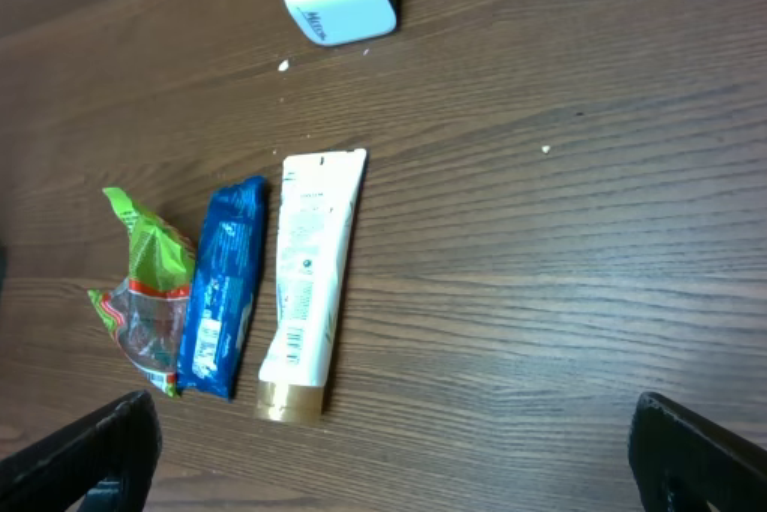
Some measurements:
Q: To reach the tube, does the green snack packet need to go left or right, judging by the image?
A: right
Q: in the photo, does the tube have to go down or up to get to the green snack packet?
A: down
